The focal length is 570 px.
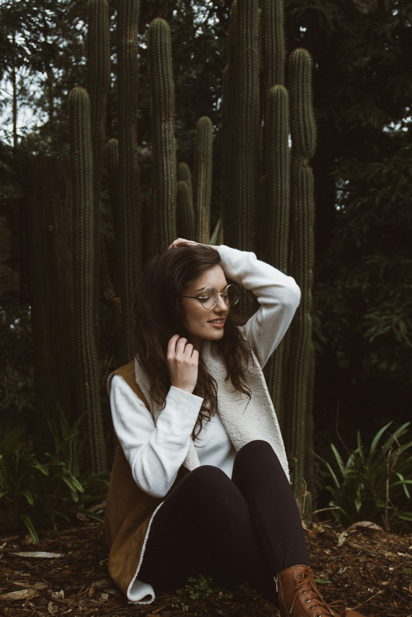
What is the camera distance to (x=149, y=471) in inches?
67.9

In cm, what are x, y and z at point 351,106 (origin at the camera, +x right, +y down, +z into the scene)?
(112, -156, 438)

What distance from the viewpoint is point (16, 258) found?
9.81ft

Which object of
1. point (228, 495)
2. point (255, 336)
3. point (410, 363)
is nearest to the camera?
point (228, 495)

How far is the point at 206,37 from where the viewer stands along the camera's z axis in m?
4.84

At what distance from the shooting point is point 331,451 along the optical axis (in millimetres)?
4305

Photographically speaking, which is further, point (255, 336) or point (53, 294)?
point (53, 294)

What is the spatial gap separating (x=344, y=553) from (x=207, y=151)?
245 centimetres

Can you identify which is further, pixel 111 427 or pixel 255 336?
pixel 111 427

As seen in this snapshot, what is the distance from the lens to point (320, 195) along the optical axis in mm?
4754

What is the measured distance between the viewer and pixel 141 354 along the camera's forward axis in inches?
76.5

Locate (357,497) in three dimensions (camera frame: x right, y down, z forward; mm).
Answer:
(808, 1011, 3027)

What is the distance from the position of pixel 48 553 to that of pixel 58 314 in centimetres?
119

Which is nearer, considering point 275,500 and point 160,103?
point 275,500

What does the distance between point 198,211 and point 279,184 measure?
2.38 feet

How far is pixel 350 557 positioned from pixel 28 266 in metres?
2.14

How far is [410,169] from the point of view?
388 cm

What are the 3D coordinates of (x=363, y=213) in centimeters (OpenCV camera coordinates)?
(114, -69, 412)

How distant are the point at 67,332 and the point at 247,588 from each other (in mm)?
1576

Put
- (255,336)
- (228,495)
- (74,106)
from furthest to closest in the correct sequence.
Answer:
(74,106)
(255,336)
(228,495)

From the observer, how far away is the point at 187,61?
522cm

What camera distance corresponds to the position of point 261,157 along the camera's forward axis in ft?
10.8

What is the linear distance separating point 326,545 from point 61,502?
1273 millimetres
